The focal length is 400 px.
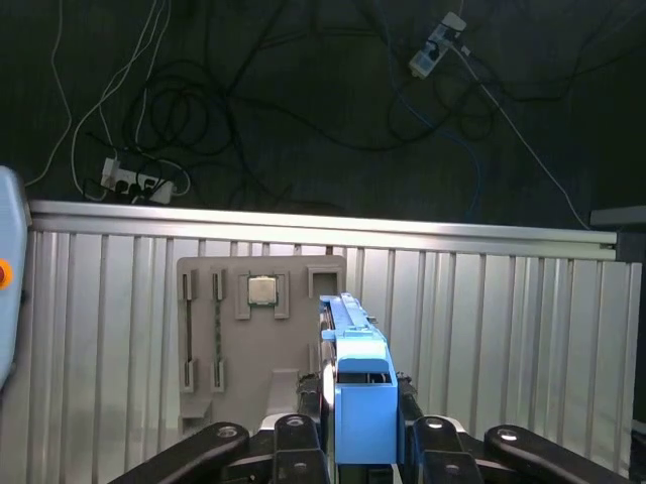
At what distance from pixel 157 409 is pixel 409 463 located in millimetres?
471

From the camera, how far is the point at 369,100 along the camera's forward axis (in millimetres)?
1312

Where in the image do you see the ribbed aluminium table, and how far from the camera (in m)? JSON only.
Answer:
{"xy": [505, 333], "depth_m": 0.516}

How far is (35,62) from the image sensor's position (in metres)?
1.296

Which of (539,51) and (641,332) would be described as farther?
(539,51)

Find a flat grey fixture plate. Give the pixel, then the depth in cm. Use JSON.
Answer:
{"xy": [242, 353], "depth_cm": 49.3}

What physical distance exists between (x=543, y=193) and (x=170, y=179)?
125.1 cm

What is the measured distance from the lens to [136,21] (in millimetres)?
1294

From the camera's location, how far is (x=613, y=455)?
52.5cm

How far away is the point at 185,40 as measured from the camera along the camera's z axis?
4.242ft

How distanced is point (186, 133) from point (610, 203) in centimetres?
144.7

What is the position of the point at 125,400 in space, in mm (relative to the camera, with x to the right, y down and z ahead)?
(-246, 192, 494)

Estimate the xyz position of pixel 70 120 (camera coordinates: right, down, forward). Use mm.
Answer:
(-834, -418, 1304)

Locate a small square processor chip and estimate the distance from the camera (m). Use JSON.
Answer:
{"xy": [262, 290], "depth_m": 0.480}

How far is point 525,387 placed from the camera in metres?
0.518

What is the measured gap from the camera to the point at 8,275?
0.449 meters

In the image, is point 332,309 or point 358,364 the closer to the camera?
point 358,364

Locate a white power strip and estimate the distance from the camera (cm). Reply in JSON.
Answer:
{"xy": [131, 182], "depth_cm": 129.7}

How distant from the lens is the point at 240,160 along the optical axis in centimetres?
130.5

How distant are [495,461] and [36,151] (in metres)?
1.599

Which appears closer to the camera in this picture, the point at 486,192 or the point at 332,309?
the point at 332,309

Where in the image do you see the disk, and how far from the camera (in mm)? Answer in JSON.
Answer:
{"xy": [361, 403], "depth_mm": 129}
